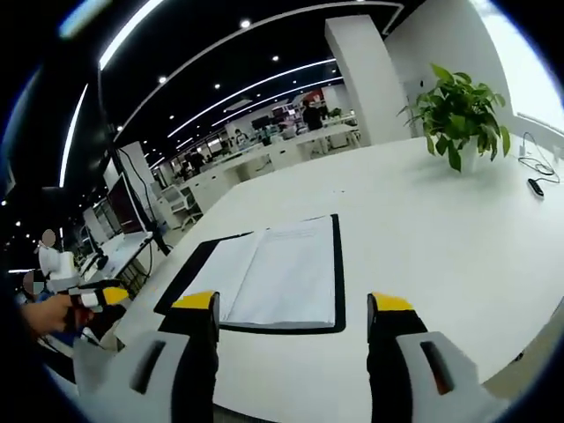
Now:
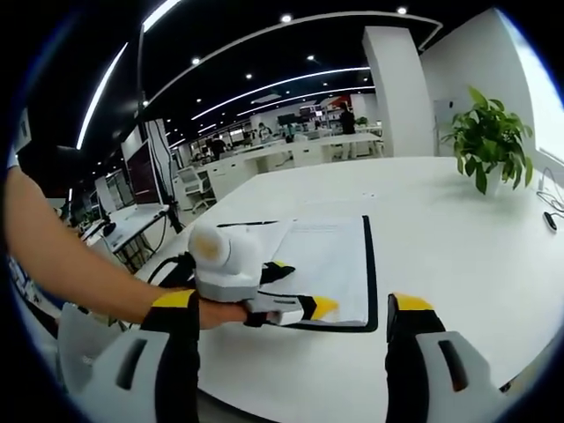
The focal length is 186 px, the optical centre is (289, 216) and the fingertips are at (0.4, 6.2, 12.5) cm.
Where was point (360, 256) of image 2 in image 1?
[329, 256]
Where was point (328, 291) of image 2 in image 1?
[300, 294]
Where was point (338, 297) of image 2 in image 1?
[309, 299]
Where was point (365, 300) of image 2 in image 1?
[332, 300]
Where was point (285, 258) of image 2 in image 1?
[261, 268]
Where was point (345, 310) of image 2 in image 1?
[314, 312]
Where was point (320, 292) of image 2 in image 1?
[293, 296]
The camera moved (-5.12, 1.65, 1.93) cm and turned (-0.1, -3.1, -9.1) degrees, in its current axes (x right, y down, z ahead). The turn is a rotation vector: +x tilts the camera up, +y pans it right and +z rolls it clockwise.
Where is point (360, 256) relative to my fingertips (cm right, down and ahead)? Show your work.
In image 1: (329, 256)
Lens distortion: too large to triangulate
Estimated depth ≈ 31.7 cm
Right of the camera ≈ 13.0 cm
Down from the camera ≈ 7.4 cm
From the fingertips = (right, down, depth) − fingertips = (13.0, 7.4, 31.7) − (0.4, 6.2, 12.5) = (12.6, 1.2, 19.2) cm
Between the fingers? no
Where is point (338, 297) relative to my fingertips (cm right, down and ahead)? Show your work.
In image 1: (309, 299)
Lens distortion: too large to triangulate
Estimated depth ≈ 24.7 cm
Right of the camera ≈ 7.2 cm
Down from the camera ≈ 11.8 cm
From the fingertips = (right, down, depth) − fingertips = (7.2, 11.8, 24.7) − (0.4, 6.2, 12.5) = (6.8, 5.6, 12.2) cm
Between the fingers? no
